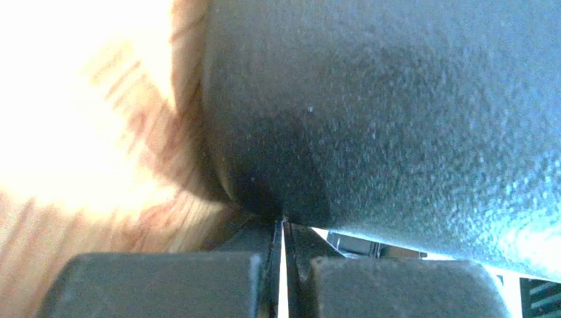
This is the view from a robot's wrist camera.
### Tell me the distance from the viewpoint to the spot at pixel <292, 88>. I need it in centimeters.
6 centimetres

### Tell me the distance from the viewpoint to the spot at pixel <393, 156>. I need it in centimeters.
6 centimetres

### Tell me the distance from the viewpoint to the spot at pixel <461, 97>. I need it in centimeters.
6 centimetres

